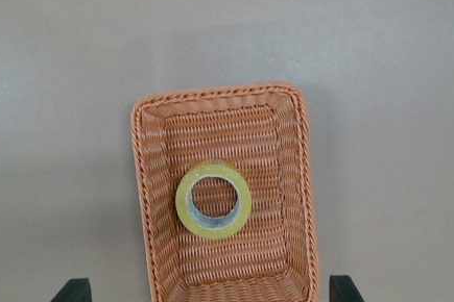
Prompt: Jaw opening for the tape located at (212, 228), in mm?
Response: 109 mm

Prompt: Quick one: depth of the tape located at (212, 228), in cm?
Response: 59.2 cm

